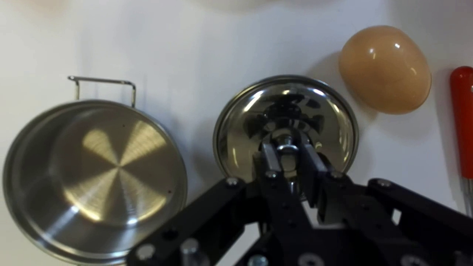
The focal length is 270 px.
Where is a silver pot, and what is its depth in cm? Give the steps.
Location: (27, 218)
Edges: (29, 238), (152, 120)
Apparent span = sqrt((152 - 29)**2 + (238 - 120)**2) = 170 px
Real span ~ 9.6 cm
Depth = focal length * real span / apparent span = 270 * 9.6 / 170 = 15.2 cm
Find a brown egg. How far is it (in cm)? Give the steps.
Location: (385, 70)
Edges: (355, 34), (417, 107)
Apparent span = sqrt((417 - 355)**2 + (107 - 34)**2) = 96 px
Real span ~ 5.9 cm
Depth = focal length * real span / apparent span = 270 * 5.9 / 96 = 16.6 cm
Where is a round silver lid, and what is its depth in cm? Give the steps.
Location: (238, 125)
Edges: (213, 134), (356, 119)
Apparent span = sqrt((356 - 213)**2 + (134 - 119)**2) = 144 px
Real span ~ 9.2 cm
Depth = focal length * real span / apparent span = 270 * 9.2 / 144 = 17.2 cm
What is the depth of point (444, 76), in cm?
19.7
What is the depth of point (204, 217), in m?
0.10
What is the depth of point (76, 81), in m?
0.17
